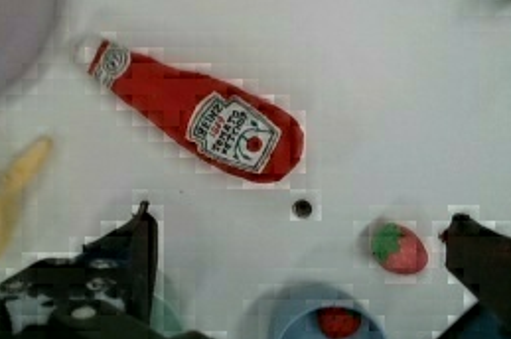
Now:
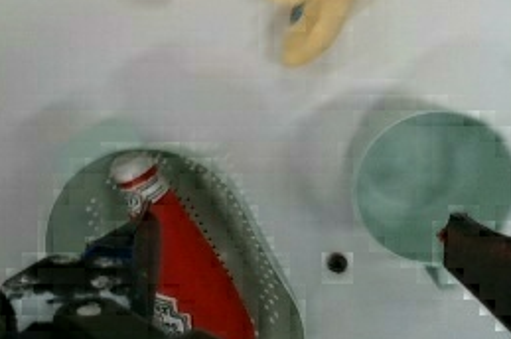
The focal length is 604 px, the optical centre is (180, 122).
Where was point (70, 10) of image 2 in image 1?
out of view
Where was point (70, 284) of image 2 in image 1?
on the gripper
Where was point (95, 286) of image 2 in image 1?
on the gripper
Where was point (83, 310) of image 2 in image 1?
on the gripper
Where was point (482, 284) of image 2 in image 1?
on the gripper
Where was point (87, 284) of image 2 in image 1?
on the gripper
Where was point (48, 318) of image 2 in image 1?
on the gripper
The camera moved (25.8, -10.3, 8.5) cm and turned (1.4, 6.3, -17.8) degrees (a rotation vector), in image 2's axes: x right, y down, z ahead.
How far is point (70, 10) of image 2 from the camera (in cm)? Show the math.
In image 1: out of view, so can't triangulate
Depth by eye ≈ 53.1 cm
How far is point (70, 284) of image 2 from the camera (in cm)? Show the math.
In image 1: it moves with the camera, so can't triangulate
Depth by eye ≈ 10.6 cm
